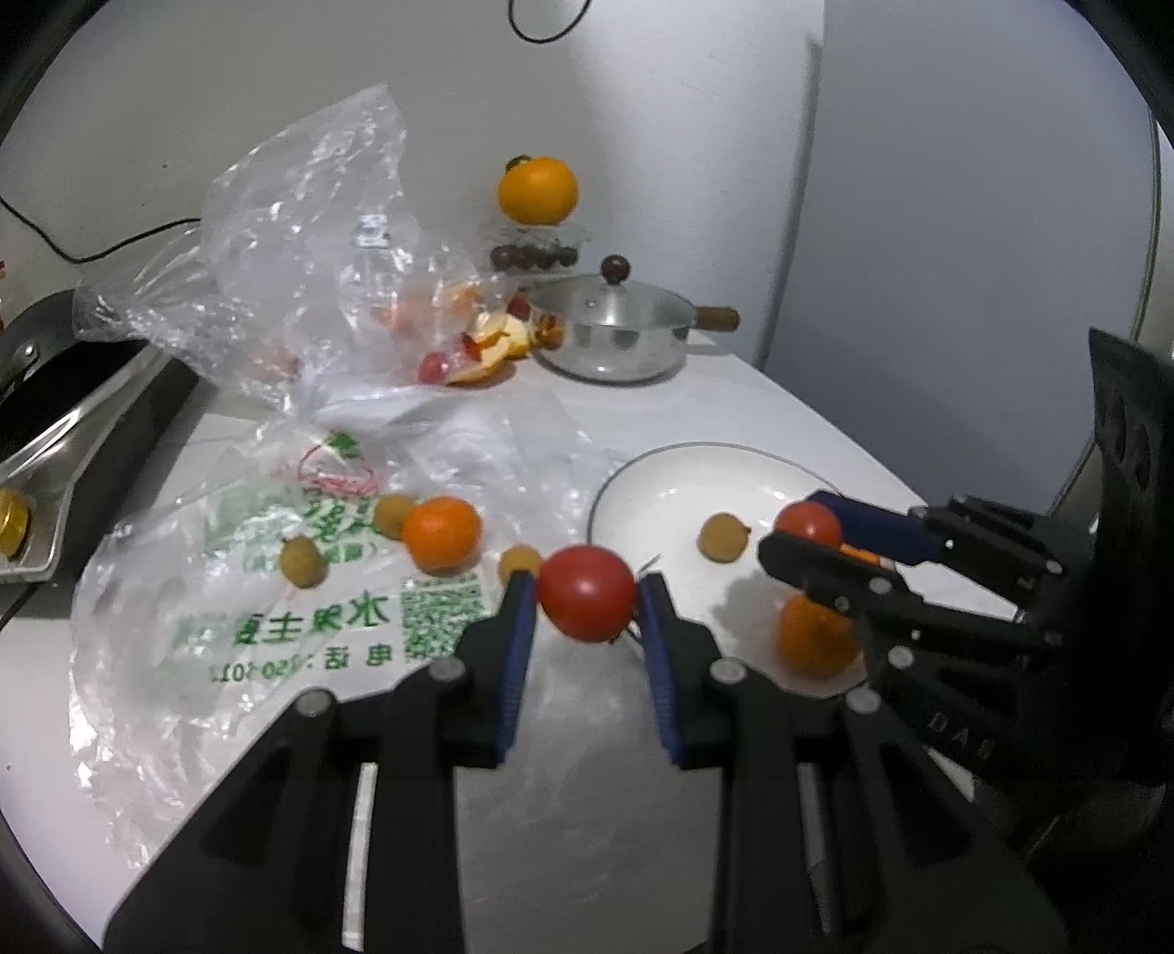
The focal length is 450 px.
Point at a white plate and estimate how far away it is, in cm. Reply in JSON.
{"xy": [659, 478], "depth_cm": 26.2}
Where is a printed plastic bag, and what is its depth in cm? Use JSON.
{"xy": [241, 623], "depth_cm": 17.2}
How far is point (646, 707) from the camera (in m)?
0.170
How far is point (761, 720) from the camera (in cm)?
6.2
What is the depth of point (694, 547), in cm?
24.0
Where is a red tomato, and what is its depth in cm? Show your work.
Pixel: (585, 588)
Edge pixels: (586, 544), (586, 643)
Span in the image = 643 - 544 = 99 px
True span ≈ 2.6 cm
Distance = focal length × true span / span in the image = 450 × 2.6 / 99 = 11.8 cm
